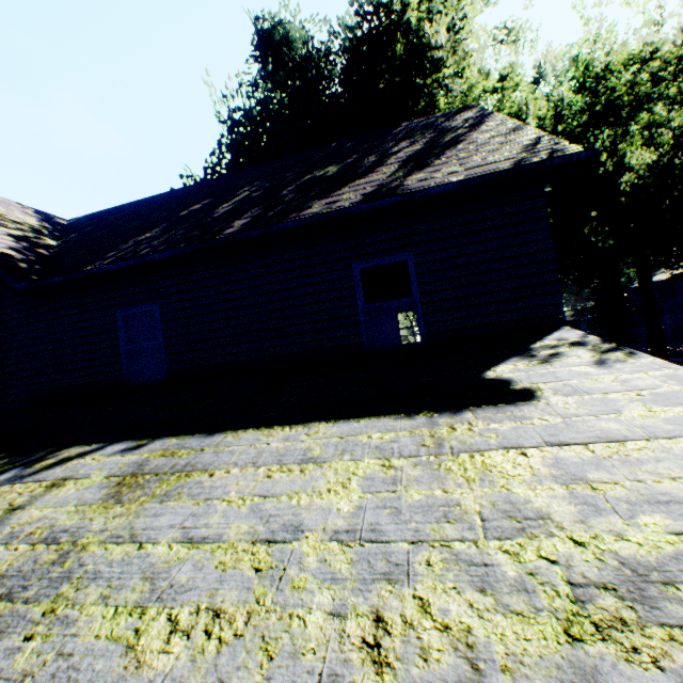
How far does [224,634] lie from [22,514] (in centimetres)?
229

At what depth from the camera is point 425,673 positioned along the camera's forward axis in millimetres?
1074

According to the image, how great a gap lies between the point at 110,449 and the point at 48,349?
5.64 m

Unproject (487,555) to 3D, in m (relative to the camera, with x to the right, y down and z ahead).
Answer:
(0.62, 0.91, 1.46)

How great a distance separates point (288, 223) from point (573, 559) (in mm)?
5509

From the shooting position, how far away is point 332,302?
601cm

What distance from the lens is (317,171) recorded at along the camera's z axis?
8633 mm

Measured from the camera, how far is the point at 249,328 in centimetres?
638

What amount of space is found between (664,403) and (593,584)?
184 centimetres

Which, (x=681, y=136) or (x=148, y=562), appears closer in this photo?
(x=148, y=562)

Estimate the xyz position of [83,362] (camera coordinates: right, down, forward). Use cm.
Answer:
(-547, 44, 724)

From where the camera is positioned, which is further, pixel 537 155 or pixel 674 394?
pixel 537 155

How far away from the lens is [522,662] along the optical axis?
3.47 feet

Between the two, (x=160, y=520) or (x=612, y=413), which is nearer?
(x=160, y=520)

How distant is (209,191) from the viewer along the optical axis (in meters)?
10.5

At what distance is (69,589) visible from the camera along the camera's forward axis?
1.71 m

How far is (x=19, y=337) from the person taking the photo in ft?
25.1

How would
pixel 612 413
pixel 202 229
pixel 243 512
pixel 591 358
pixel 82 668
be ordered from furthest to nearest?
pixel 202 229 > pixel 591 358 > pixel 612 413 > pixel 243 512 > pixel 82 668

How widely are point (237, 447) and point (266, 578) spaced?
5.24 feet

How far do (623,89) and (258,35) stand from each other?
1883cm

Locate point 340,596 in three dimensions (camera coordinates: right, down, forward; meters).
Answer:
(0.00, 1.04, 1.40)

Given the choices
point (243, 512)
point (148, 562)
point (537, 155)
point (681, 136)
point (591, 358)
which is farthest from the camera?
point (681, 136)

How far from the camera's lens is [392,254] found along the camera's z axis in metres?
5.78
